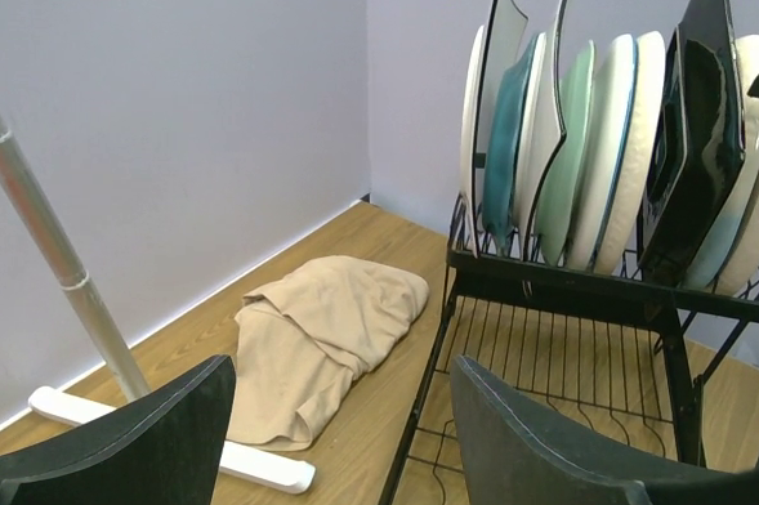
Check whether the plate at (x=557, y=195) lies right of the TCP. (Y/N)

Y.

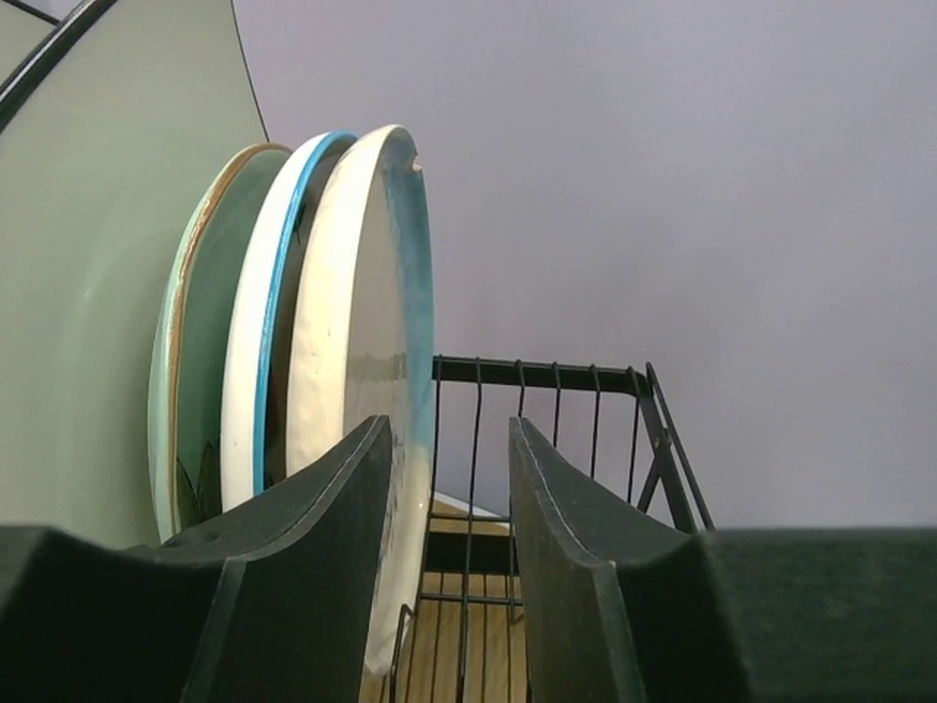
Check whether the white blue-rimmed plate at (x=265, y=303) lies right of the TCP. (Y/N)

N.

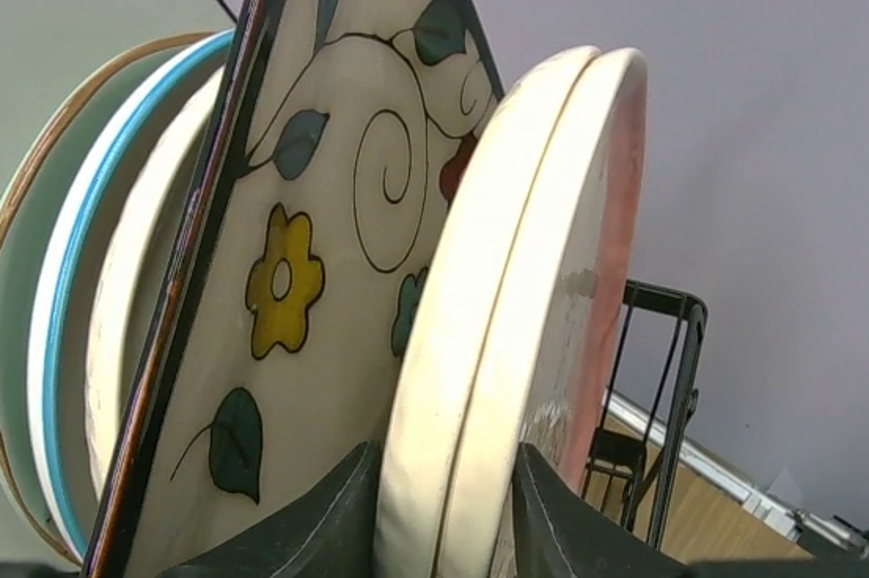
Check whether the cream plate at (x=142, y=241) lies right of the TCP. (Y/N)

N.

